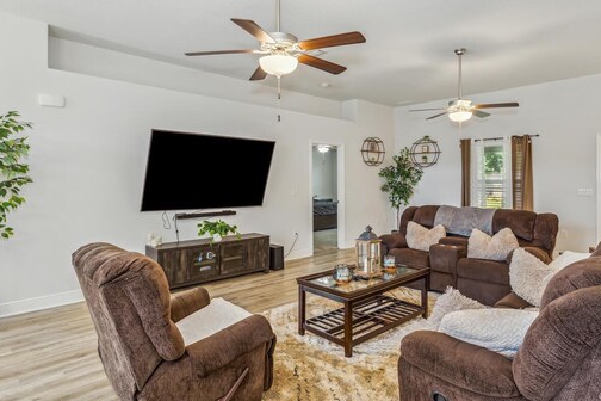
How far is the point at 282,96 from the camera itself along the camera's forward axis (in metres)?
6.42

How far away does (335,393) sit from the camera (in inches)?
95.0

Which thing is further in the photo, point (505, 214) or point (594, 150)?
point (594, 150)

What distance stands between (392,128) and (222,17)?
5.33 m

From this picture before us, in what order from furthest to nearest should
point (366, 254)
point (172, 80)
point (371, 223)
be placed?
point (371, 223)
point (172, 80)
point (366, 254)

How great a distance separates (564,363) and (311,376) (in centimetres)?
166

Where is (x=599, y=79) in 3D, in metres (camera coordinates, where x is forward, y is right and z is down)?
(5.52, 4.58, -1.86)

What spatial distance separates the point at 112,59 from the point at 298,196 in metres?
3.35

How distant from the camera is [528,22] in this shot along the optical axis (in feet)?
12.0

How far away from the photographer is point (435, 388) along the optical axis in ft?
5.69

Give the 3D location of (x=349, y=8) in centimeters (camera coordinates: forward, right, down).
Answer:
(338, 46, -179)

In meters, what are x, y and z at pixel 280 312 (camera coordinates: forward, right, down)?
(3.87, -0.20, 1.12)

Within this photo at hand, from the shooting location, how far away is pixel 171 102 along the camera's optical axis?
4.83m

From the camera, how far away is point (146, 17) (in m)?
3.62

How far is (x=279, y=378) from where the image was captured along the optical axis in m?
2.58

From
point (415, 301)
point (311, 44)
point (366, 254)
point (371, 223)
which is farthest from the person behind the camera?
point (371, 223)

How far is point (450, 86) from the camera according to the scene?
6274 mm

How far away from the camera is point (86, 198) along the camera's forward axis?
14.0 ft

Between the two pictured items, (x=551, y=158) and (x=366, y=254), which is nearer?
(x=366, y=254)

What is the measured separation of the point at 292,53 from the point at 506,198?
545 cm

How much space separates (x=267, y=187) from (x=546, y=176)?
466 cm

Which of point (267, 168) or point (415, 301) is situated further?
point (267, 168)

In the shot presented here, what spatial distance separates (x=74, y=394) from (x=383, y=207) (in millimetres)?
6397
